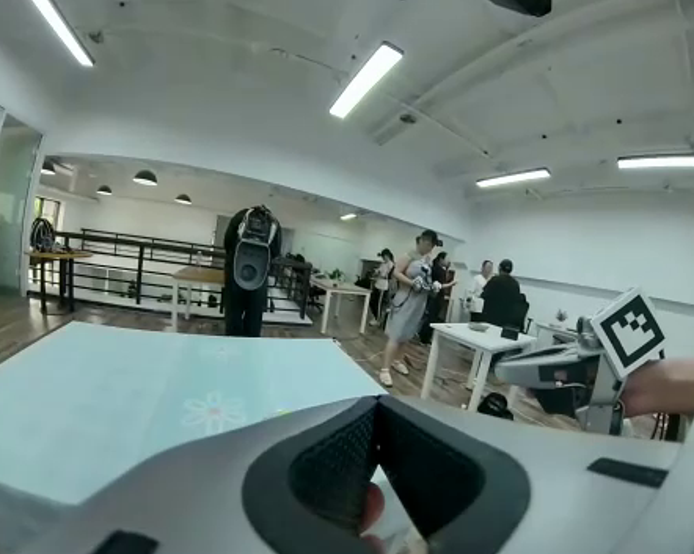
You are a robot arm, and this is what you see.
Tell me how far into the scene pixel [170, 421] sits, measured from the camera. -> ~0.422 meters.
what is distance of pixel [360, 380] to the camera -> ~0.787 meters.
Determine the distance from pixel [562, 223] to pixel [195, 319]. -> ~5.942 meters.
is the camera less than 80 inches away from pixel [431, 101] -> No.
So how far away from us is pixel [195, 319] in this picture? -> ~2.881 meters.
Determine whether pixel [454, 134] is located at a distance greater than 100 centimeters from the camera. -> Yes.
